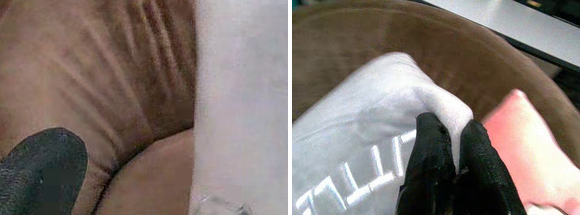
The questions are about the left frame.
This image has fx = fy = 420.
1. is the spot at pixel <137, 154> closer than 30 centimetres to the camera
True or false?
false
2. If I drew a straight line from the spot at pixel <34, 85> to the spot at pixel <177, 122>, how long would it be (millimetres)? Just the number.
277
